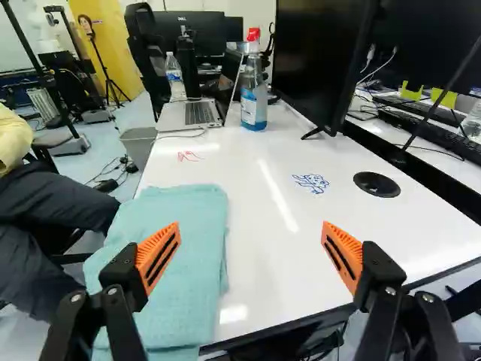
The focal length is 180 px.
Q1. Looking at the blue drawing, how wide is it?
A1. The blue drawing has a width of 7.2 cm.

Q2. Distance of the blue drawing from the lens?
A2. Relative to the camera, the blue drawing sits at a depth of 39.1 cm.

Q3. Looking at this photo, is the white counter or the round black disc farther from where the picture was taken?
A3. For the white counter versus the round black disc, the deeper object is the round black disc.

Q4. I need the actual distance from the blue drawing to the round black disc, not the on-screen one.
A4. The round black disc lies at a distance from the blue drawing of about 14.4 cm.

